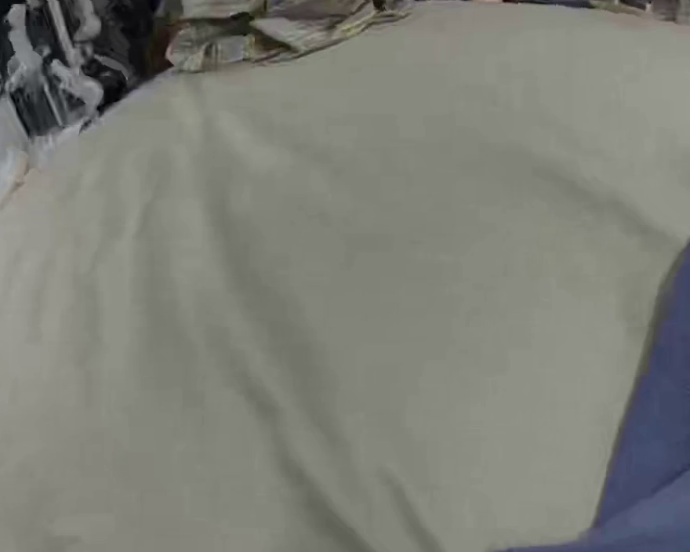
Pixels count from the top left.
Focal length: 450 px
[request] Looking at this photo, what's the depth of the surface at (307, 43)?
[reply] 52.6 cm
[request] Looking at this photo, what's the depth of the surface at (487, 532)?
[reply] 9.5 cm
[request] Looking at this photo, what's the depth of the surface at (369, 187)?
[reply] 23.0 cm
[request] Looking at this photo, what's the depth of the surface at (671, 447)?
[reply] 9.1 cm
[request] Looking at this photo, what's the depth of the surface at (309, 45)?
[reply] 52.4 cm
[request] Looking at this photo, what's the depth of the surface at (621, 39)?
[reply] 43.1 cm
